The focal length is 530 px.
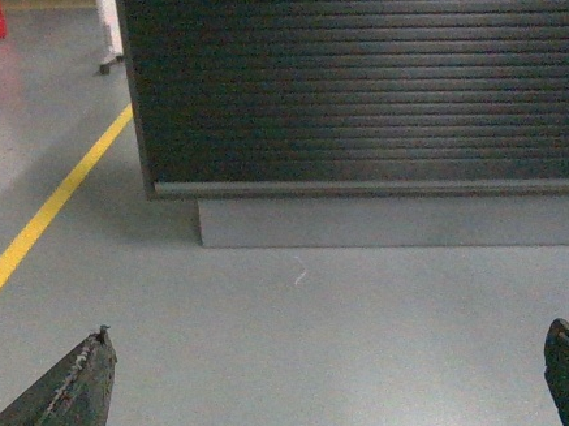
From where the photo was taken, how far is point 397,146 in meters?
0.983

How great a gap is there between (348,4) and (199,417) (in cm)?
70.2

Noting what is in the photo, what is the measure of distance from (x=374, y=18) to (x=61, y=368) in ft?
2.951

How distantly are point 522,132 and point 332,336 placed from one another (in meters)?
0.513

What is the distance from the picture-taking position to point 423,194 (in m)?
1.092

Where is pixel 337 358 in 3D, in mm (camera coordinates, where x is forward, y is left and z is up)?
(854, -87, -240)

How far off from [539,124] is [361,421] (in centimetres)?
62.8

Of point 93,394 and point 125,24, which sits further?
point 125,24

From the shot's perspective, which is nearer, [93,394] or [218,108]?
[93,394]

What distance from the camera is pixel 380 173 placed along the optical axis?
3.309 feet

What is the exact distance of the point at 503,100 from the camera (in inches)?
38.23

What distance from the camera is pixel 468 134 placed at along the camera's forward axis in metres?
0.972

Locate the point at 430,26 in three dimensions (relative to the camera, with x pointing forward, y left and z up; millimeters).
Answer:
(894, -244, 312)

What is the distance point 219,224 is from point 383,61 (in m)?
0.460

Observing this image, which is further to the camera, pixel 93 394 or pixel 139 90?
pixel 139 90

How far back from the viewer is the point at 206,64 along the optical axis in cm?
91.7

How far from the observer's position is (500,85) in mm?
942

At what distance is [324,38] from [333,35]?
0.016 m

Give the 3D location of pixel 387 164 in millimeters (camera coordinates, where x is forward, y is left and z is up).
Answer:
(996, -193, 91)

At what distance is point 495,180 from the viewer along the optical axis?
1.058 m

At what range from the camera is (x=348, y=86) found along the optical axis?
3.082 feet
